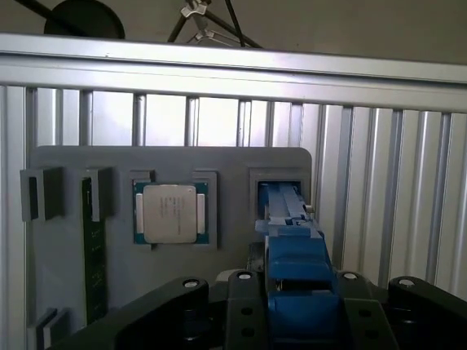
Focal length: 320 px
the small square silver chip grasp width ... 37 millimeters
